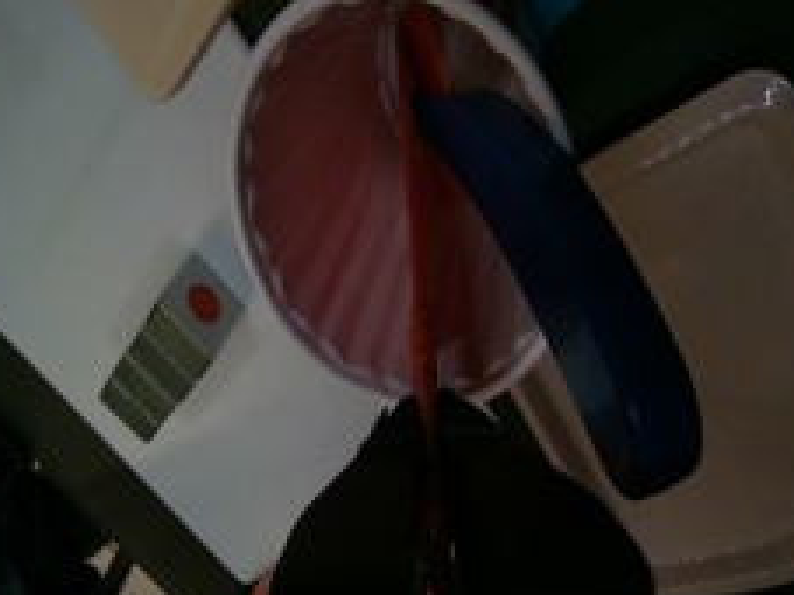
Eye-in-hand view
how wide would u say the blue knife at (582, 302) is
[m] 0.024 m
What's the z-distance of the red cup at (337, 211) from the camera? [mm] 212 mm
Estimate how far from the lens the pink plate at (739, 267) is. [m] 0.248 m
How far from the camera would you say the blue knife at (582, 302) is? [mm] 116 mm
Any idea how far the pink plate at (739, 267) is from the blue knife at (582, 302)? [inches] 7.0 in
